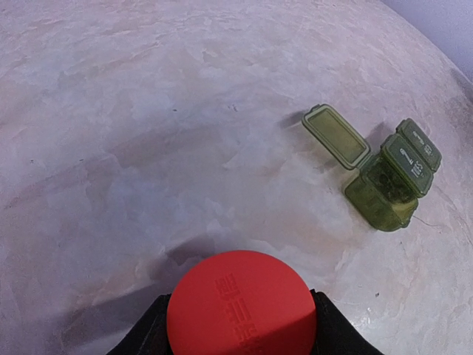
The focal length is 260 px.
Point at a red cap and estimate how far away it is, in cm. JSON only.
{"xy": [242, 302], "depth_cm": 7.8}
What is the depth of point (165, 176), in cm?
12.8
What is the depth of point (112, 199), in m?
0.116
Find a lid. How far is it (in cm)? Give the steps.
Pixel: (324, 122)
Endpoints: (311, 109), (362, 161)
Span in pixels = sqrt((362 - 311)^2 + (161 - 109)^2) = 73 px
Actual span ≈ 4.1 cm
Distance from the camera = focal length * actual span / span in pixels = 260 * 4.1 / 73 = 14.6 cm
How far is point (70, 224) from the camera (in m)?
0.105
